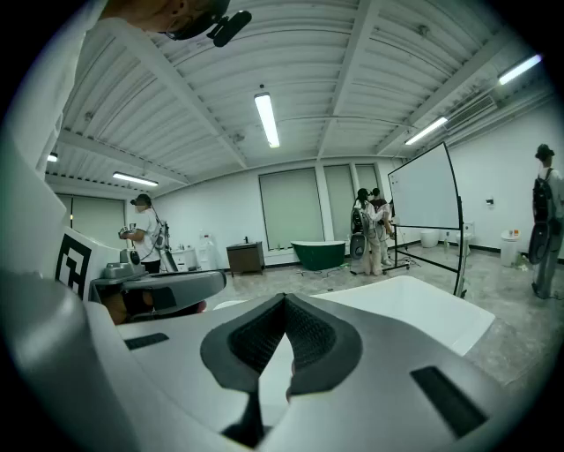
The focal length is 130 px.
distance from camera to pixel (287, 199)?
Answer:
roughly 4755 mm
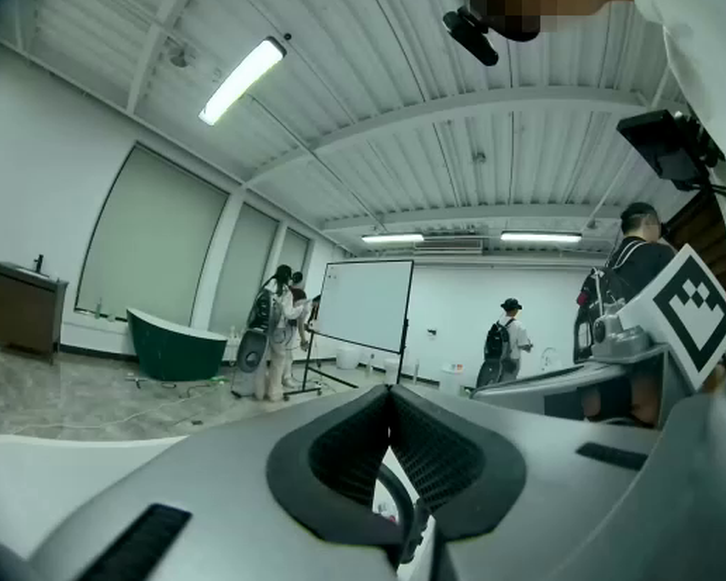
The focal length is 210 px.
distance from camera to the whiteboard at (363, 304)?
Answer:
roughly 3190 mm
